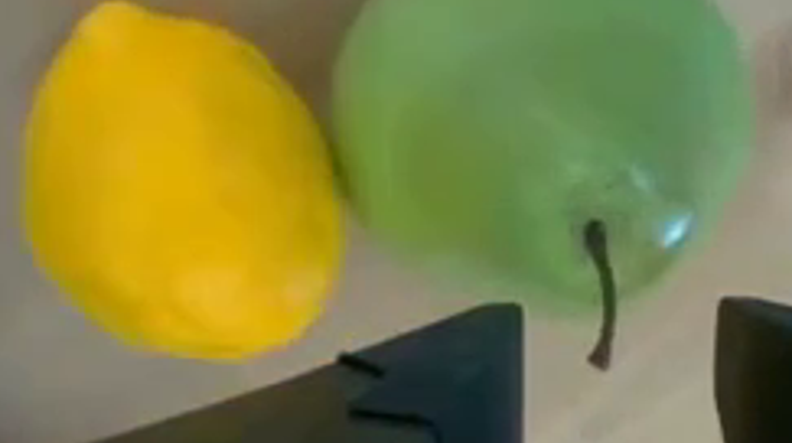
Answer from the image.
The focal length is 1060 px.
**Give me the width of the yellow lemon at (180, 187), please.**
0.054 metres

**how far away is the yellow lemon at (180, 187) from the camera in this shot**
0.167 metres

